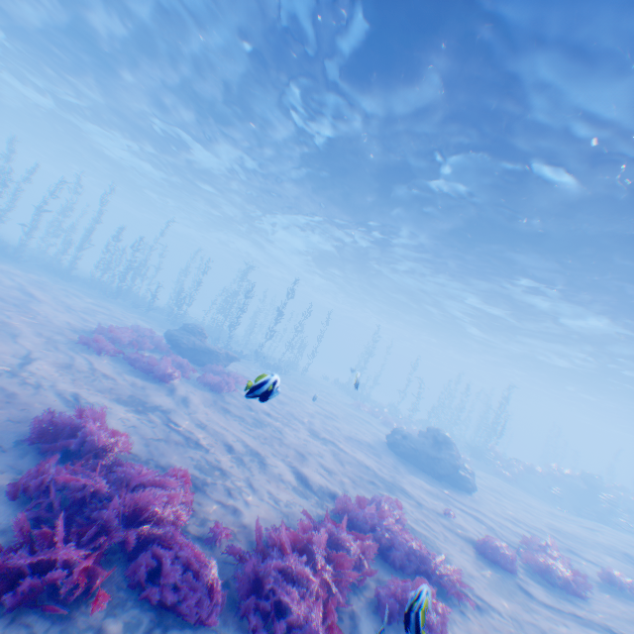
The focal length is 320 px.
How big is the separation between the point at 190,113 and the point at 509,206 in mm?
17920

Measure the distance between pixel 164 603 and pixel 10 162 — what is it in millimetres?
115006

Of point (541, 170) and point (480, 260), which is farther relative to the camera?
point (480, 260)

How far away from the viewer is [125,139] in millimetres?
27328

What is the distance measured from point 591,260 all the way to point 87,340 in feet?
71.8

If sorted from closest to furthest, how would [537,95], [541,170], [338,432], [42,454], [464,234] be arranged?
[42,454], [537,95], [541,170], [338,432], [464,234]

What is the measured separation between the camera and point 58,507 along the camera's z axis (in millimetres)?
4441

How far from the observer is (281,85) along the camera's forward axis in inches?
518

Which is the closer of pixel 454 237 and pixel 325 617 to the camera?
pixel 325 617

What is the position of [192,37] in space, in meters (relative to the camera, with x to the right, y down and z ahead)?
(-5.02, -11.29, 12.79)

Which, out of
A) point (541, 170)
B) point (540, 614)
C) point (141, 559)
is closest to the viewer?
point (141, 559)

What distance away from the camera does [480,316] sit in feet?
99.9

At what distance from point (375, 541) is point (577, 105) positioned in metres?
12.6

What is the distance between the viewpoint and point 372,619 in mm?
5051

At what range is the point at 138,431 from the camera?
7414mm

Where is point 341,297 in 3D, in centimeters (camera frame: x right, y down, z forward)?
(414, -330, 5409)

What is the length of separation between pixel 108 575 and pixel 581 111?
46.8 ft

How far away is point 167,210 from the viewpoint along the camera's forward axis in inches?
1917

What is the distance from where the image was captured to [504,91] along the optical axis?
9.40 metres

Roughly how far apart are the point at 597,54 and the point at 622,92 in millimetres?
1312

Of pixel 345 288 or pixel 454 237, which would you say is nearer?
pixel 454 237

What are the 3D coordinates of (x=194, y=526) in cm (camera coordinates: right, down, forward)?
(-203, 348, 527)

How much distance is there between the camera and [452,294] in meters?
28.2
